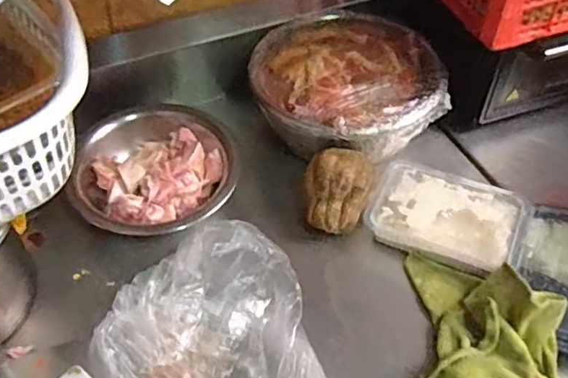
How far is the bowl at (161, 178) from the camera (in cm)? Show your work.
Edge pixels: (68, 182), (236, 182)
Physical size ≈ 24.6 cm
Apparent size = 236 - 68 = 168 px
Focal length ≈ 570 px
Distance from the camera = focal length * physical size / apparent size = 570 * 24.6 / 168 = 83.5 cm
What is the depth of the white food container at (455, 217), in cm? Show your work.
Edge pixels: (374, 196), (517, 238)
Physical size ≈ 20.7 cm
Apparent size = sqrt((517 - 374)^2 + (238 - 196)^2) = 149 px
Distance from the camera = focal length * physical size / apparent size = 570 * 20.7 / 149 = 79.2 cm
